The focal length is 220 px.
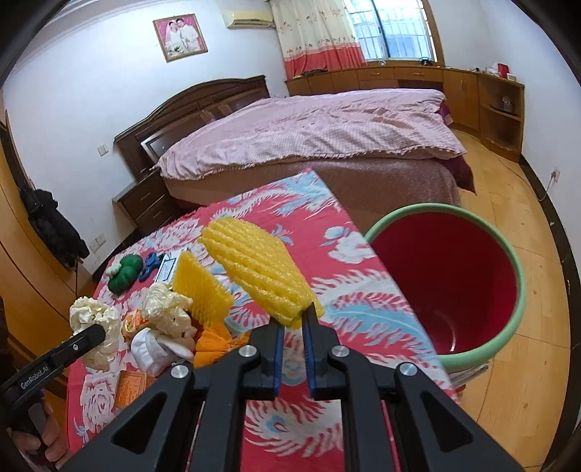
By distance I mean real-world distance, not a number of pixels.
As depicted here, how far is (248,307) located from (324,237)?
0.128 metres

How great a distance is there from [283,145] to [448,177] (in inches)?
25.42

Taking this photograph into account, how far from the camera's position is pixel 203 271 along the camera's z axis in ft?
0.678

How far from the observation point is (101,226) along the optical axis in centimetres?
143.1

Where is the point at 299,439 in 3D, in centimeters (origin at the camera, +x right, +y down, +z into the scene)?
(0.6, 14.2, 12.5)

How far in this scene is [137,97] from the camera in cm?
132.2

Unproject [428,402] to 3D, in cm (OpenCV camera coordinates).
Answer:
(4.2, 4.6, 4.7)

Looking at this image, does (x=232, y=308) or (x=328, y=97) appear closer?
(x=232, y=308)

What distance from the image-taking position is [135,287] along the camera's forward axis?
12.80 inches

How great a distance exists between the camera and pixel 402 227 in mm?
315

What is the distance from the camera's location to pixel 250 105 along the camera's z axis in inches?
79.77

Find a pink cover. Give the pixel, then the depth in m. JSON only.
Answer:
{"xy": [309, 134], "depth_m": 0.801}

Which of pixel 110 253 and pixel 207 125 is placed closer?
pixel 110 253

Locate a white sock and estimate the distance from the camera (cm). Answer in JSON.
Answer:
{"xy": [153, 349], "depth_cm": 17.8}

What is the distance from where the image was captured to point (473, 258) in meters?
0.270

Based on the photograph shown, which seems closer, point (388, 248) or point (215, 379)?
point (215, 379)

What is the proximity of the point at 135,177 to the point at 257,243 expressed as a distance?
214.5cm

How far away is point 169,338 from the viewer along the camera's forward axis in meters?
0.190

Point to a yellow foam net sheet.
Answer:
[258, 269]

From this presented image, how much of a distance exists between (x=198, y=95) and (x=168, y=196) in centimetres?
121.0
